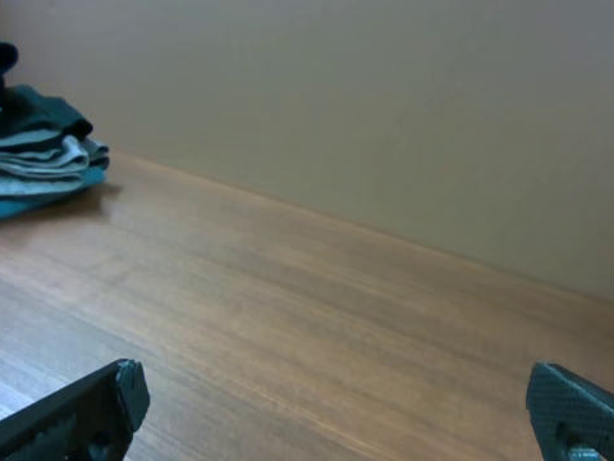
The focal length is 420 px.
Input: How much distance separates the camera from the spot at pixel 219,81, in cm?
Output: 68.1 cm
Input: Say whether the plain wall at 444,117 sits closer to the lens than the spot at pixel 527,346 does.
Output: no
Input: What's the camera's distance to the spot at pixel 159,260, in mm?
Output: 492 mm
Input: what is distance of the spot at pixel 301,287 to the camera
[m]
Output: 0.476 m
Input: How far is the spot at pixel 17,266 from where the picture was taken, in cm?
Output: 44.9 cm
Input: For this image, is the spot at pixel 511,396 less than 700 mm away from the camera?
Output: yes
